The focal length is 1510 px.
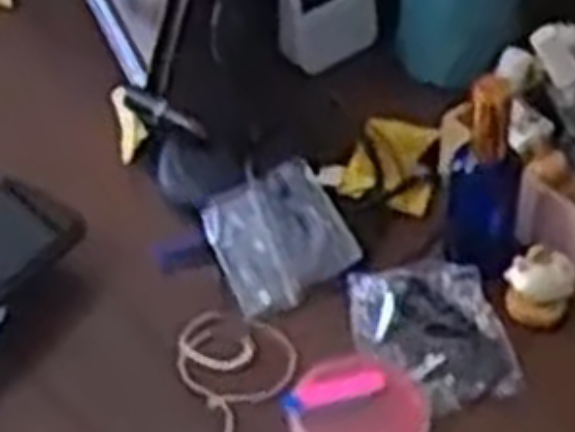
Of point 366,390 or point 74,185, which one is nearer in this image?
point 366,390

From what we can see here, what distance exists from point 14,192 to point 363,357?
256 mm

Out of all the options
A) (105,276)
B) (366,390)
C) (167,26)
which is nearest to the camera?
(366,390)

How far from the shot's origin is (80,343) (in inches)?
37.95

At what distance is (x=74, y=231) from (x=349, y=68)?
261 millimetres

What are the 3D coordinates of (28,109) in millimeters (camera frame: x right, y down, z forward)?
(-194, -80, 1127)

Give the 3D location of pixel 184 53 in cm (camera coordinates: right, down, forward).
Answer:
(-7.1, -11.2, 104.9)

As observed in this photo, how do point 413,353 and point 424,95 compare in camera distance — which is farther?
point 424,95

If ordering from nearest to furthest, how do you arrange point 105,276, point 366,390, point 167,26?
point 366,390
point 105,276
point 167,26

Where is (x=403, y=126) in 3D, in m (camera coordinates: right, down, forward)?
(0.077, -0.059, 1.028)

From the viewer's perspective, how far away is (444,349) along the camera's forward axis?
0.912 metres

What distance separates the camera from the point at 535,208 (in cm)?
92.9

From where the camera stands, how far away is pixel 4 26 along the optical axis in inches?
45.38

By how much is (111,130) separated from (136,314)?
15.5 cm

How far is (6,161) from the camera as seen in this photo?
1.124 metres

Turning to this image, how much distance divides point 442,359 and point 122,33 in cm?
39.2

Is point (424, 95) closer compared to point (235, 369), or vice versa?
point (235, 369)

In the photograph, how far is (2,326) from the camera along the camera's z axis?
0.914 metres

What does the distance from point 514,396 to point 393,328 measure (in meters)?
0.080

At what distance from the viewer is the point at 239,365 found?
0.907 metres

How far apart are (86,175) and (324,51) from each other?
0.198 metres

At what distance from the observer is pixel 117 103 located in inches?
40.81

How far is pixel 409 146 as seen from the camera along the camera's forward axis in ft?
3.317
